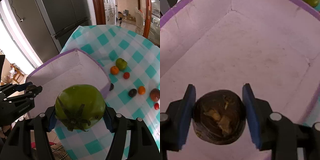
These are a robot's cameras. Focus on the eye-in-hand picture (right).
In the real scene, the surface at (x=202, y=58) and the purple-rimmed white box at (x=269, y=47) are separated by 15.4 cm, point to point.
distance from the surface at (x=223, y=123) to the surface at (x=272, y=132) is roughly 3.6 cm
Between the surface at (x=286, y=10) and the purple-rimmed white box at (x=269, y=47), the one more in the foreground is the surface at (x=286, y=10).
